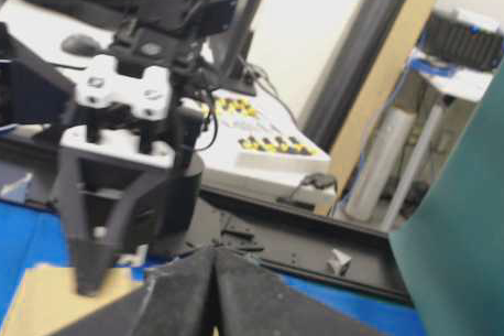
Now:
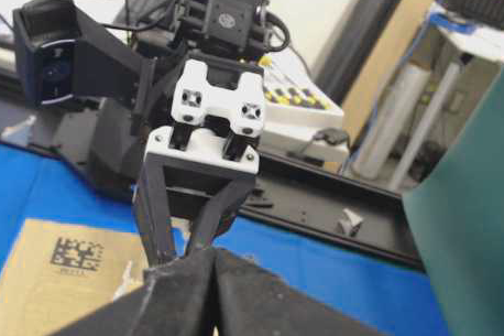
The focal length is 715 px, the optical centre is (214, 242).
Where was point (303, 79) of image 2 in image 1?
[289, 128]
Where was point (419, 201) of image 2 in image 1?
[405, 237]
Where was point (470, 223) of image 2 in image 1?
[454, 256]
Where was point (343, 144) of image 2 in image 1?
[331, 188]
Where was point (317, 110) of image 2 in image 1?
[303, 156]
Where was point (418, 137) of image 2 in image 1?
[407, 178]
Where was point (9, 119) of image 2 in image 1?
[6, 178]
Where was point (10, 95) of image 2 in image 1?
[6, 155]
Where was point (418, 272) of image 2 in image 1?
[407, 307]
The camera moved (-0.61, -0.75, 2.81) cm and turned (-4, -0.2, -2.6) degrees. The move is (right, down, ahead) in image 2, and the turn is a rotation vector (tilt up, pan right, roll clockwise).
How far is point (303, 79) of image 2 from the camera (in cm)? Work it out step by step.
In image 1: (289, 128)
Lens distortion: small
Corrected for the turn = (289, 128) rotated by (4, 0.2, 2.6) degrees = (299, 80)
Disparity in x = 299 - 303 = -4 px, too small to triangulate
Depth by eye ≈ 141.3 cm
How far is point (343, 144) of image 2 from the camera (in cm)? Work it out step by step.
In image 1: (331, 188)
Lens distortion: small
Corrected for the turn = (331, 188) rotated by (4, 0.2, 2.6) degrees = (338, 143)
Disparity in x = 338 - 343 = -5 px, too small to triangulate
Depth by eye ≈ 125.6 cm
